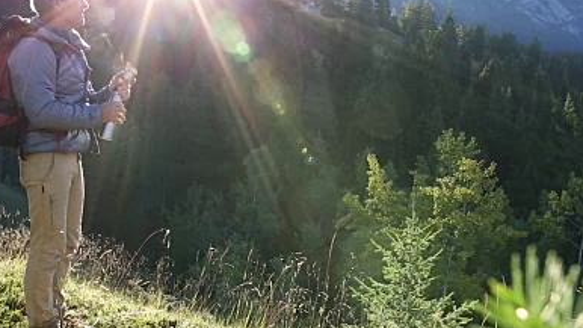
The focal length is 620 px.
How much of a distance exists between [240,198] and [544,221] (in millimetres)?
18470

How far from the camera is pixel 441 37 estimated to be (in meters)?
67.0

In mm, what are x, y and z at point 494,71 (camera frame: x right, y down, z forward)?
(19595, -8899, 59063)

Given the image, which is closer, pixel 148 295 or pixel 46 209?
pixel 46 209

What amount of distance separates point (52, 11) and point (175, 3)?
214ft

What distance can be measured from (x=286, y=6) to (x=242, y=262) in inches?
2004

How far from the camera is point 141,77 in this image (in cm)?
5266

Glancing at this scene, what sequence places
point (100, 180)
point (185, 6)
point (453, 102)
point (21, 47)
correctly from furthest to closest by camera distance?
1. point (185, 6)
2. point (453, 102)
3. point (100, 180)
4. point (21, 47)

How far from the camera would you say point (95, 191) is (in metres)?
43.6

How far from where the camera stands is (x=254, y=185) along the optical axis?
130 feet

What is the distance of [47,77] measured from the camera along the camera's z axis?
138 inches

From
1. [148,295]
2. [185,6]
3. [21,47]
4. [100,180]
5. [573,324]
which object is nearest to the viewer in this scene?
[573,324]

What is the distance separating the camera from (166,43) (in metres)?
61.6

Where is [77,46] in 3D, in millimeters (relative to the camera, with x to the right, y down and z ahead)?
(-1326, -732, 3815)

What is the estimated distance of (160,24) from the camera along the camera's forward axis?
63.7 m

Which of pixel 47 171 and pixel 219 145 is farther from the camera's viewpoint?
pixel 219 145

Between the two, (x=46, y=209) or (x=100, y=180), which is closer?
(x=46, y=209)

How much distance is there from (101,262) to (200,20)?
60.5 m

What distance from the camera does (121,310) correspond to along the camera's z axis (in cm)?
481

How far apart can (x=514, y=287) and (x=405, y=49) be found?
5945 centimetres

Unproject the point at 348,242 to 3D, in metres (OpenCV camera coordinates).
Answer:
(2.45, 3.38, 26.68)

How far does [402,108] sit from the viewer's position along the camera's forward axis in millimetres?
50510

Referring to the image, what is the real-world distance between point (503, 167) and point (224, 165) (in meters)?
21.4
